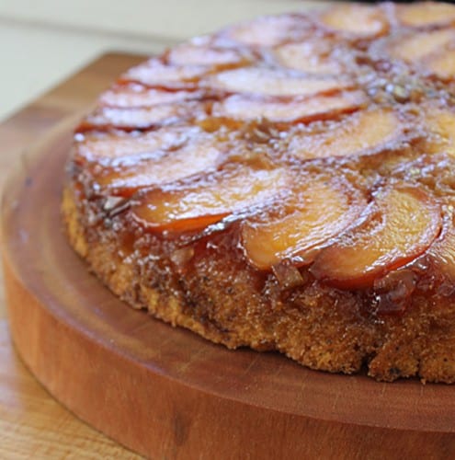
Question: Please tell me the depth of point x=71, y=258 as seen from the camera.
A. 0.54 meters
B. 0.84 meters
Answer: A

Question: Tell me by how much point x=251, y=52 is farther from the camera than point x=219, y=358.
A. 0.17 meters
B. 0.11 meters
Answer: A

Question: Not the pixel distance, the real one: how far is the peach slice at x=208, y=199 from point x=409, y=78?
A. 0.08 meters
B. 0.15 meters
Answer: B

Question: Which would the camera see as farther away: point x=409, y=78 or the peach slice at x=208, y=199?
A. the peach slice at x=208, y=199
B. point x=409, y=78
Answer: B

